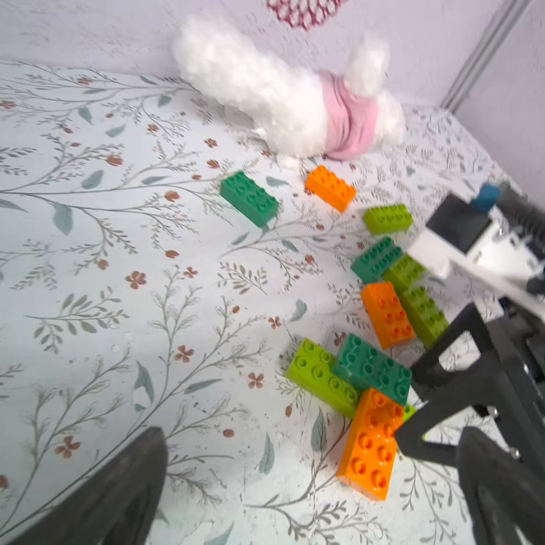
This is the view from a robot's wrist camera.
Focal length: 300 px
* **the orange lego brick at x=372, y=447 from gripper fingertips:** 15.8 centimetres.
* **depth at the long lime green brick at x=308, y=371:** 25.9 centimetres.
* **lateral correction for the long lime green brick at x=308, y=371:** Left 0.7 centimetres.
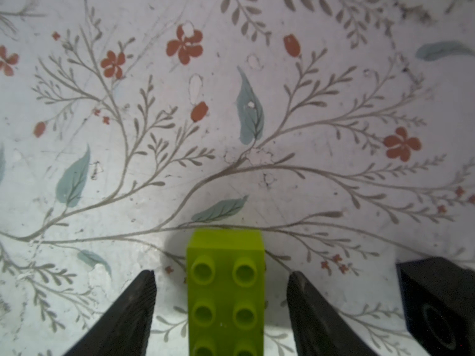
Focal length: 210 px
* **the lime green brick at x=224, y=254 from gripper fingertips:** 2.2 centimetres.
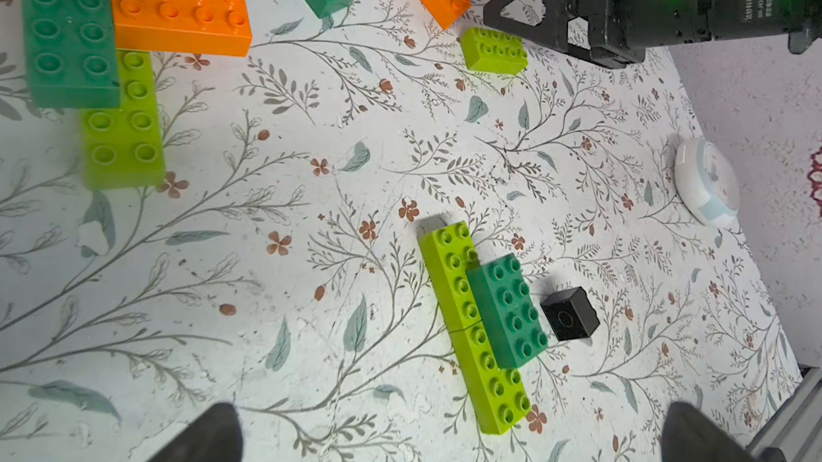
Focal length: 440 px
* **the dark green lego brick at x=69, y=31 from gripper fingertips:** 23.8 centimetres.
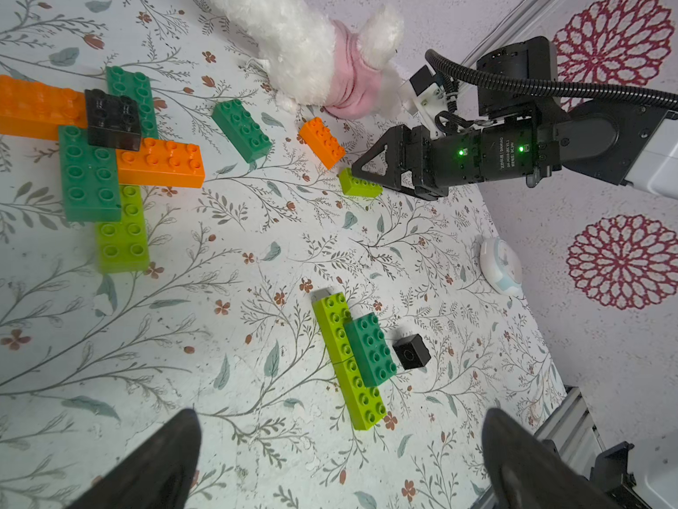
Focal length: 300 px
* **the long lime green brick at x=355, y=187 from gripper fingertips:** 35.1 centimetres.
